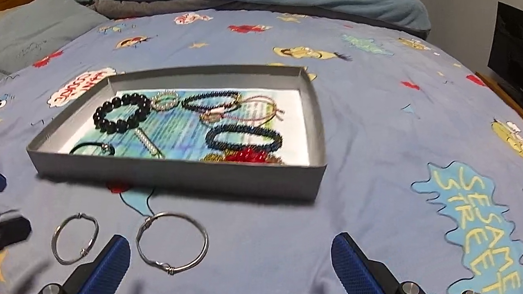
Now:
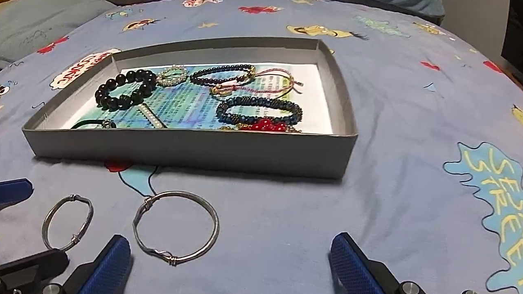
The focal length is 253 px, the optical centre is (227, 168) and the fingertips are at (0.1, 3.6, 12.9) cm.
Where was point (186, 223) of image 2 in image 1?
[181, 240]
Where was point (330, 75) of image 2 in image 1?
[310, 103]
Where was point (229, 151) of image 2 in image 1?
[217, 178]
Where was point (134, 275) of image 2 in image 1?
[138, 283]
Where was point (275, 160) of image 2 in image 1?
[256, 186]
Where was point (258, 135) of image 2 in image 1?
[240, 166]
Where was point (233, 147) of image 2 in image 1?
[220, 174]
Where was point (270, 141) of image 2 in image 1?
[251, 170]
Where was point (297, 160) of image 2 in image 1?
[274, 186]
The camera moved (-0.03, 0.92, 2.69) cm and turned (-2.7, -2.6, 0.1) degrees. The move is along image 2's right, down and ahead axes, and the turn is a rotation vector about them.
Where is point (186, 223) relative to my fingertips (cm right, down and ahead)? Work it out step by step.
In image 1: (181, 240)
Lens distortion: small
Without the rotation = (181, 240) rotated by (2.7, 2.6, -0.1) degrees = (193, 227)
Shift in x = 193 - 186 = 7 px, too small to triangulate
Estimated depth ≈ 13.7 cm
Right of the camera = (x - centre x) * depth / focal length = (186 - 227) * 13.7 / 253 = -2.2 cm
Down from the camera = (y - centre y) * depth / focal length = (223 - 168) * 13.7 / 253 = 3.0 cm
Offset = (right, down, depth) - fingertips = (-2.2, 3.0, 13.7) - (0.1, 3.6, 12.9) = (-2.3, -0.6, 0.8) cm
Is that point where the fingertips would close? maybe
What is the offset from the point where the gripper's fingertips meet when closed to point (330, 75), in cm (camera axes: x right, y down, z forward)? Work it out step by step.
In image 1: (310, 103)
Lens distortion: too large to triangulate
Estimated depth ≈ 21.0 cm
Right of the camera ≈ 9.6 cm
Down from the camera ≈ -8.7 cm
Offset = (right, down, depth) - fingertips = (9.6, -8.7, 21.0) - (0.1, 3.6, 12.9) = (9.5, -12.3, 8.1) cm
Is that point where the fingertips would close? no
